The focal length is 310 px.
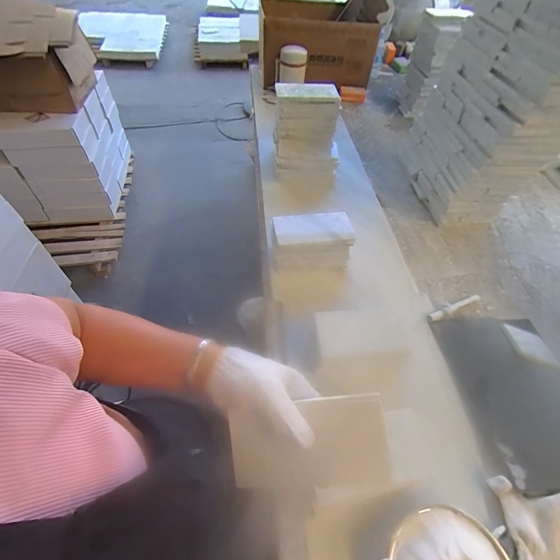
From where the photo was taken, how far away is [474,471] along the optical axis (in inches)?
16.93

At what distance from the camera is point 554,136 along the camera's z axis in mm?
586

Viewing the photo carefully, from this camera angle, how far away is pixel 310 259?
63.2 cm

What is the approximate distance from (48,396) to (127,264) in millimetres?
1619

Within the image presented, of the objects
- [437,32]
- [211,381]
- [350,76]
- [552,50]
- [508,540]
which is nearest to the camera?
[211,381]

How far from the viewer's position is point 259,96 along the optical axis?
3.603ft

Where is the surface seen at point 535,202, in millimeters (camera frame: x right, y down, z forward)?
(703, -214, 843)

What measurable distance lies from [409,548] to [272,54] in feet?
4.268

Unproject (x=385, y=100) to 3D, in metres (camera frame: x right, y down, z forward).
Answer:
(0.395, -0.674, 1.148)

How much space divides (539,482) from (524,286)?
41.4 cm

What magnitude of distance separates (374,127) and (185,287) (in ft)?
4.168

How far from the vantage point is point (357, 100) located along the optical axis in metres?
1.153

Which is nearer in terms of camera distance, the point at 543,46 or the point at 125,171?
the point at 543,46

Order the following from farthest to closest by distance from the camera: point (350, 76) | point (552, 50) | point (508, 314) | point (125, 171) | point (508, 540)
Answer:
point (125, 171) → point (350, 76) → point (508, 314) → point (552, 50) → point (508, 540)

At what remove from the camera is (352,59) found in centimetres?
105.3

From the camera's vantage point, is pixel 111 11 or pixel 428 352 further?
pixel 111 11

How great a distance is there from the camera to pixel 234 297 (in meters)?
1.861

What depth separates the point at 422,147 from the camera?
84.0 cm

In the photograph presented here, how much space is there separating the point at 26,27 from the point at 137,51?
4.602ft

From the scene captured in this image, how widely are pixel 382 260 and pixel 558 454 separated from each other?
42.6 centimetres

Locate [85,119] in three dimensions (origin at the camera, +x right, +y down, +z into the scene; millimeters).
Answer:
(-855, -706, 1343)

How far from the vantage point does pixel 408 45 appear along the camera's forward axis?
1.305 metres

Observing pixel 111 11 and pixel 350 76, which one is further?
pixel 111 11
